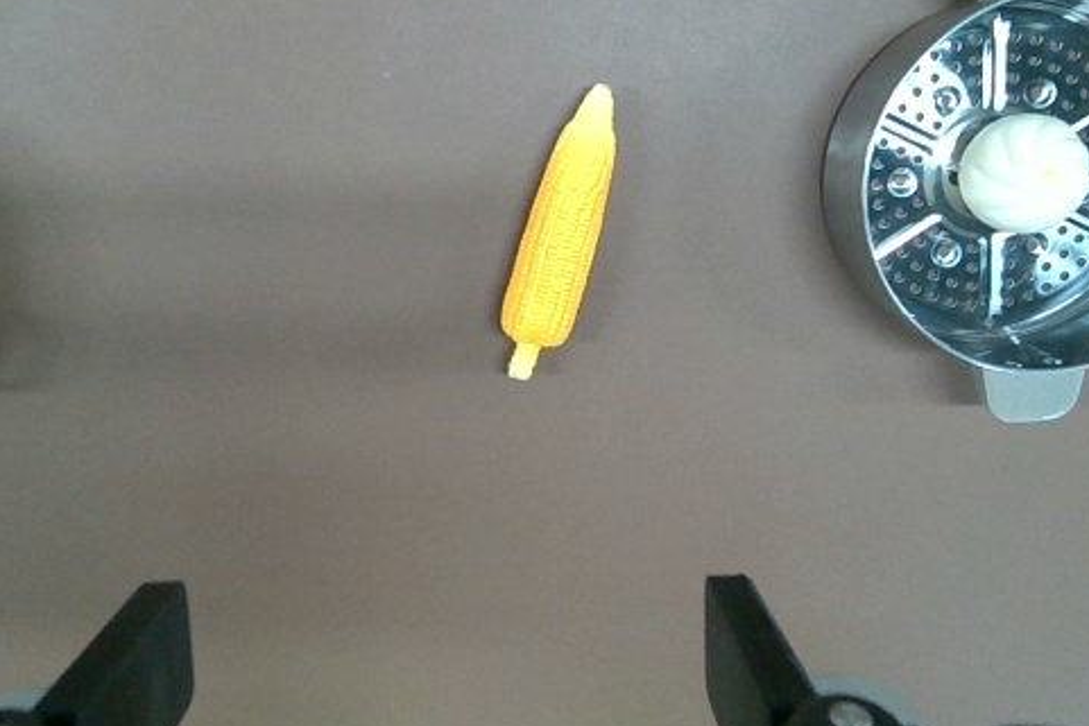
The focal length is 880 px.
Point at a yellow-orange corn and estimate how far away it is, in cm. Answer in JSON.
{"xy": [562, 243], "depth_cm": 59.0}
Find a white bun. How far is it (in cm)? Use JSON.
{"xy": [1017, 170], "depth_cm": 56.0}
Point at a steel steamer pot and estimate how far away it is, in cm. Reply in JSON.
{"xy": [856, 211], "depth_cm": 54.9}
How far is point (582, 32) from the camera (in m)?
0.59
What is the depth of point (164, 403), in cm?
66.5
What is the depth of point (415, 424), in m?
0.66
